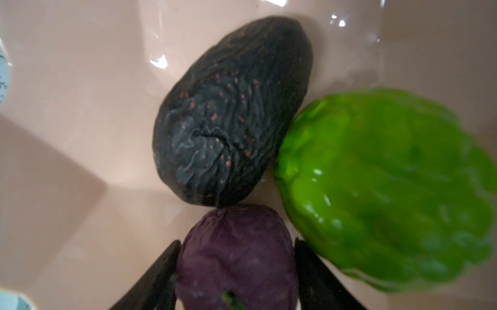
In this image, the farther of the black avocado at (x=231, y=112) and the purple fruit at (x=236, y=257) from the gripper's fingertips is the black avocado.
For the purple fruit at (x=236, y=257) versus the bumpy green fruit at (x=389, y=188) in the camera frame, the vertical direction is down.
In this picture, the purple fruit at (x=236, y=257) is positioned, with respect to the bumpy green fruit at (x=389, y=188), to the left.
